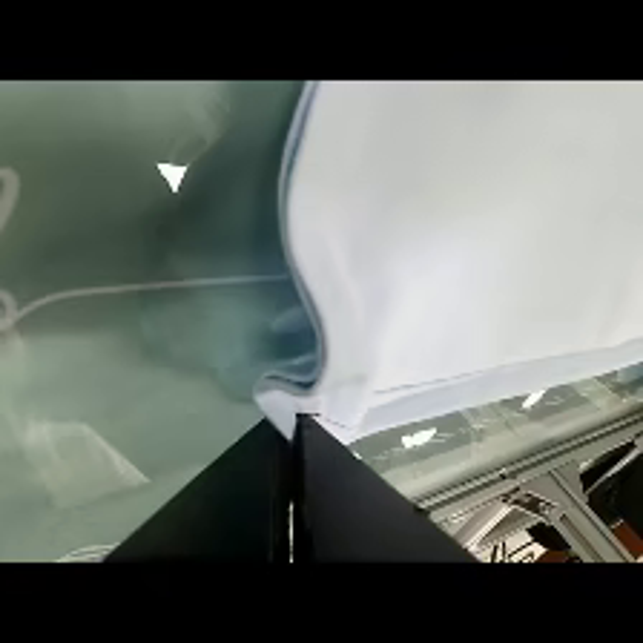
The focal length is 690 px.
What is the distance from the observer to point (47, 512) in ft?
0.640

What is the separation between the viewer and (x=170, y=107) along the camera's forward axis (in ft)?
0.389

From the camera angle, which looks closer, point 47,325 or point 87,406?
point 47,325

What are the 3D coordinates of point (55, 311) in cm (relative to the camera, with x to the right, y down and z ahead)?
(-4.9, -0.4, 14.0)

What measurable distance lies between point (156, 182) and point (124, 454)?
0.093 meters

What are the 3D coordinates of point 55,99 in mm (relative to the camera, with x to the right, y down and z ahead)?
(-38, -36, 107)

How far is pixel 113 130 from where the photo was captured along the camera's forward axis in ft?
0.381

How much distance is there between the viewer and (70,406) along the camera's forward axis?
165 millimetres

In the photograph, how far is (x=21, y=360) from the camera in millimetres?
145

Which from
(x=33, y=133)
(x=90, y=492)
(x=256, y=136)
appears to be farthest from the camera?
(x=90, y=492)

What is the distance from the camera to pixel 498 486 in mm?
472

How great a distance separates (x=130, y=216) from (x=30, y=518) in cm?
10.5

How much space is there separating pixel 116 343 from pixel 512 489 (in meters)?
0.403

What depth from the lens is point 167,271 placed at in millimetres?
148

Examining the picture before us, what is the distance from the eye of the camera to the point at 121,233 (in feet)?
0.439

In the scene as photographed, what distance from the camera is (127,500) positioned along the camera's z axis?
8.44 inches

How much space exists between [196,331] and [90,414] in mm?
34

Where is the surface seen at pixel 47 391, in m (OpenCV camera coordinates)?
(-0.057, 0.013, 0.156)

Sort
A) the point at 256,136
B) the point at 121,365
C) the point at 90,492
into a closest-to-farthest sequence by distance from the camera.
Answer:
the point at 256,136 → the point at 121,365 → the point at 90,492

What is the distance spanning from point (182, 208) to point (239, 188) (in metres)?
0.013

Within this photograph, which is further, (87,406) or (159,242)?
(87,406)

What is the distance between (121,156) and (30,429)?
76 millimetres

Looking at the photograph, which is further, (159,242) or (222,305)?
(222,305)
